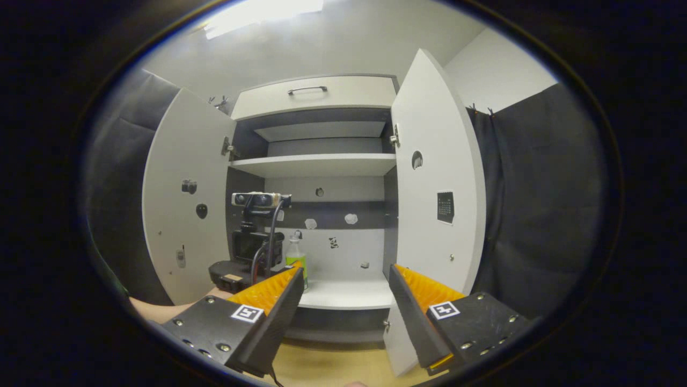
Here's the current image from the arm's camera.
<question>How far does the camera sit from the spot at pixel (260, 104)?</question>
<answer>16.2 in</answer>
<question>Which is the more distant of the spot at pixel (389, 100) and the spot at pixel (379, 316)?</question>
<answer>the spot at pixel (379, 316)</answer>
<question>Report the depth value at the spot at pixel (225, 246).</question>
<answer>15.1 in</answer>
